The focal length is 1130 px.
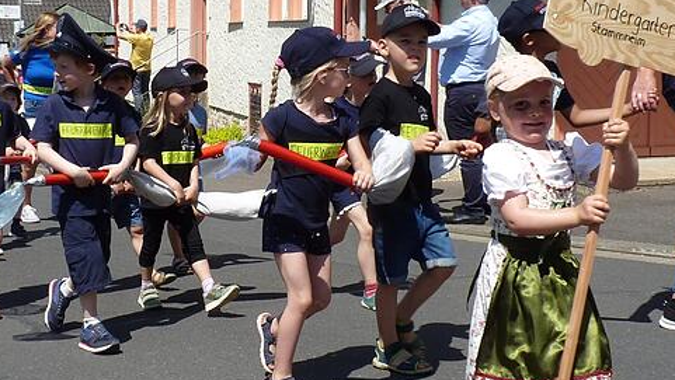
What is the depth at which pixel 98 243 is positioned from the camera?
594 centimetres

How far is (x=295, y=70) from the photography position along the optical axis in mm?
4937

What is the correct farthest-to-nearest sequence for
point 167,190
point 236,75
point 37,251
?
point 236,75, point 37,251, point 167,190

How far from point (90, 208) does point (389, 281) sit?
69.7 inches

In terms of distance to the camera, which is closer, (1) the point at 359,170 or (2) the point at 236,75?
(1) the point at 359,170

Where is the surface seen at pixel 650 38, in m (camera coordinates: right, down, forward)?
(1.17, -0.57, 4.30)

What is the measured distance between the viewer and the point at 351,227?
33.0ft

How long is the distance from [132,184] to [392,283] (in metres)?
1.77

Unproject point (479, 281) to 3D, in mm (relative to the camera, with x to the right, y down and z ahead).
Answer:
(510, 329, 4113)

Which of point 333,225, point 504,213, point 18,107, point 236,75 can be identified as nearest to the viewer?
point 504,213

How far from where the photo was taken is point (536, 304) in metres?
3.95

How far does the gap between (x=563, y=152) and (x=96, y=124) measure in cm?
276

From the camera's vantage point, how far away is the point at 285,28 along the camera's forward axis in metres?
17.6

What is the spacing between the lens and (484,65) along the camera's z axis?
9.25m

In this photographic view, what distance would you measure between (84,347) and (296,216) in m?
1.65

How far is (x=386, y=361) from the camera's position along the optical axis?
5361 millimetres

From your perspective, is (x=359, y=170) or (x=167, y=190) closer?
(x=359, y=170)

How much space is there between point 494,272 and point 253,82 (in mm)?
15290

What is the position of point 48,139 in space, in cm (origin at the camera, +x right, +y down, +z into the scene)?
(-152, -27, 585)

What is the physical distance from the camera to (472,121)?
9239 mm

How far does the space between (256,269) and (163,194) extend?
82.1 inches

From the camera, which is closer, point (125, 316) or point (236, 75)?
point (125, 316)

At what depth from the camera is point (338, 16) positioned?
1535cm
